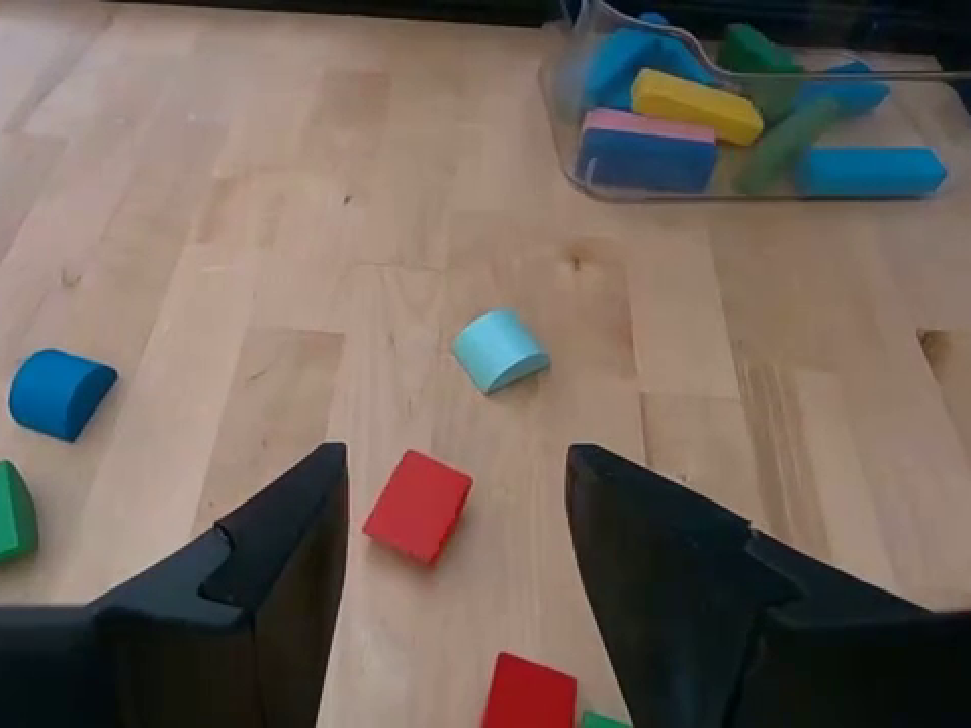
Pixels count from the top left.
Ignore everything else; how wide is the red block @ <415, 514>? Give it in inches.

About 1.2 inches across.

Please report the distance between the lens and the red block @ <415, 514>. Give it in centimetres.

It's roughly 24.9 centimetres from the lens.

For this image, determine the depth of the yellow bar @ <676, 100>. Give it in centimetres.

The yellow bar @ <676, 100> sits about 36.9 centimetres away.

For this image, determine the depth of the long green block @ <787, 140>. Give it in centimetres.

37.2 centimetres from the camera.

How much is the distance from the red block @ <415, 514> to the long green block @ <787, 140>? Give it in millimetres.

Somewhere around 312 millimetres.

